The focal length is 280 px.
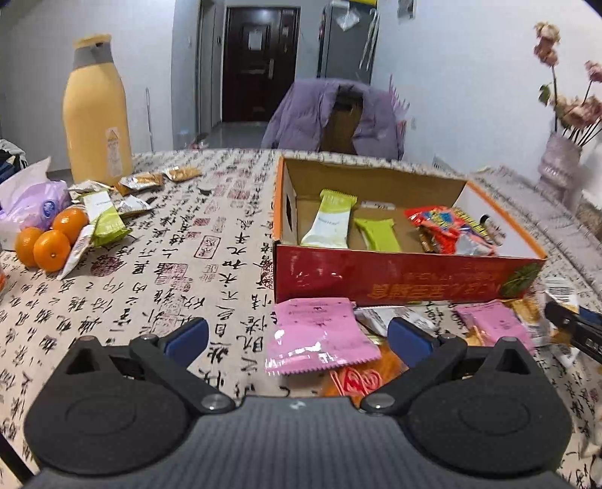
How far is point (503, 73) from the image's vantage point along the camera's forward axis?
798mm

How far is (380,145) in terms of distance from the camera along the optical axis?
1.13 meters

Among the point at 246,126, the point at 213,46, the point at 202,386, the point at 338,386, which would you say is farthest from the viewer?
the point at 246,126

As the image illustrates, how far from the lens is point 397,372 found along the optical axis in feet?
0.56

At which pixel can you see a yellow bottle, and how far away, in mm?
(98, 109), 359 mm

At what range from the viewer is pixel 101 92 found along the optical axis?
13.69 inches

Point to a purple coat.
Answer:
(310,116)

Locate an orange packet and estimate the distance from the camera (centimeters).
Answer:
(358, 376), 17.1 centimeters

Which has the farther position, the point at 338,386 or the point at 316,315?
the point at 316,315

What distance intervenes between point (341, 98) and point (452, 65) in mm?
806

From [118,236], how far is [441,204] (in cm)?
50.4

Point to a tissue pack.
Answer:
[30, 199]

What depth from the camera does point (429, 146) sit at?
156.0 cm

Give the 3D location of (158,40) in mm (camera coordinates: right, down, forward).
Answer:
(-1267, -1899, 1770)

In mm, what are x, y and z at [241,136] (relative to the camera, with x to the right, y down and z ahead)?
(-790, -1576, 3595)

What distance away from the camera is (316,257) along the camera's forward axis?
22.3 cm

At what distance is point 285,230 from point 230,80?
4673 millimetres

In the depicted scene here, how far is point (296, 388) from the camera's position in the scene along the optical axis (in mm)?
192

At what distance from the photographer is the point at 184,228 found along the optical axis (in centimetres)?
35.0

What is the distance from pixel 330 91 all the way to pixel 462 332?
3.615 feet

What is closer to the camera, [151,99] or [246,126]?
[151,99]

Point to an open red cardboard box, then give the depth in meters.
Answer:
[395, 280], 0.242 meters

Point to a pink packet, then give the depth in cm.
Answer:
[318,335], 18.6 cm
